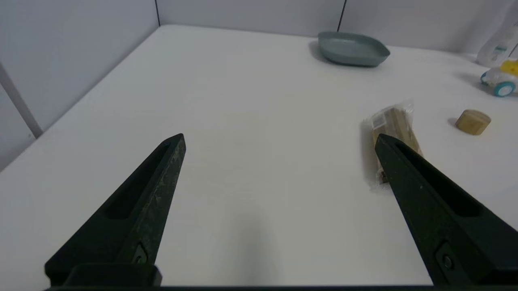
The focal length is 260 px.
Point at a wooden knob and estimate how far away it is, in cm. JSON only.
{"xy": [474, 120], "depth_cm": 33.5}
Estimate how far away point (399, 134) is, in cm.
27.2
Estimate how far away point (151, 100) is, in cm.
35.5
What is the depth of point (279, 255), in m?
0.201
